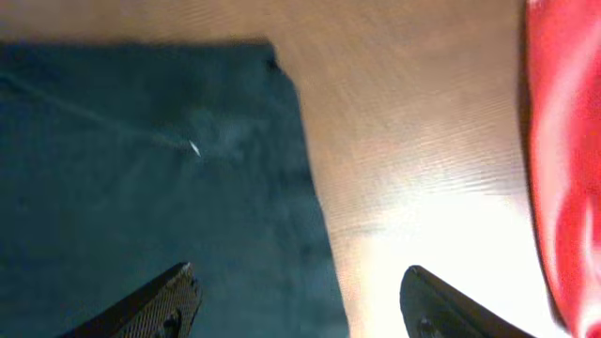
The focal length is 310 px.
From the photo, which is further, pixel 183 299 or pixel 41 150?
pixel 41 150

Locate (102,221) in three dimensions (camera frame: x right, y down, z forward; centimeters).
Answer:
(-16.1, 4.4, 25.0)

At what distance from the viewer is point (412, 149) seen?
0.794ft

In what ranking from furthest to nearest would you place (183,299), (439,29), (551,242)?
(551,242) → (439,29) → (183,299)

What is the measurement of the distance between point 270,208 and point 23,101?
8.22 inches

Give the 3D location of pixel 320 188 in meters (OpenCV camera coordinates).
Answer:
(0.019, 0.016, 0.247)

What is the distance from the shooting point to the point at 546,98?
0.22m

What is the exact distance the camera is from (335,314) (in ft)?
0.87

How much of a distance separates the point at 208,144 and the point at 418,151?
0.17 m

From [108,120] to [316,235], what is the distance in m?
0.19

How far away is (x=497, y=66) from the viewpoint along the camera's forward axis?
231 mm

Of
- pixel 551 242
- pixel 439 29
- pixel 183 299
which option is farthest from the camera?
pixel 551 242

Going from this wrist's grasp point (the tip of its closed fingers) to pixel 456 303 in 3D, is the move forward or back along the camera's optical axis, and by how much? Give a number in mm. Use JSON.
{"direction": "back", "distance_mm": 28}

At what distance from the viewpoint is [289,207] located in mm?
249

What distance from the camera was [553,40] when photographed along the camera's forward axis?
21.5cm

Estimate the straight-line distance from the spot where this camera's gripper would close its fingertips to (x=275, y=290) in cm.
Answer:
18.2

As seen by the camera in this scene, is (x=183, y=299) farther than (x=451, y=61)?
No

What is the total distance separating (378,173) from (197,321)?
20.3 centimetres

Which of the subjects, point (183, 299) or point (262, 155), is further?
point (262, 155)

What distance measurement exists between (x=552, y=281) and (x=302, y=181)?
22.9 cm

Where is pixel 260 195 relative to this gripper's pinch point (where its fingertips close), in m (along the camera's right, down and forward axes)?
(-0.030, -0.012, 0.153)

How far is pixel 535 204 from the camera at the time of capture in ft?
0.81

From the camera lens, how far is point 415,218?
0.25 m

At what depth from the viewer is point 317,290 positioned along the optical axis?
0.860ft

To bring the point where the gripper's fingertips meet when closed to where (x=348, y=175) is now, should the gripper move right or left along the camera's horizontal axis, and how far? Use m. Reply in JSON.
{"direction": "right", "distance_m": 0.041}

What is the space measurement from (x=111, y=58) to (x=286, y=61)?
0.436 ft

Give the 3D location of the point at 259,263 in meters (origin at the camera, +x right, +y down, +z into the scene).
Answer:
(-0.032, 0.081, 0.258)
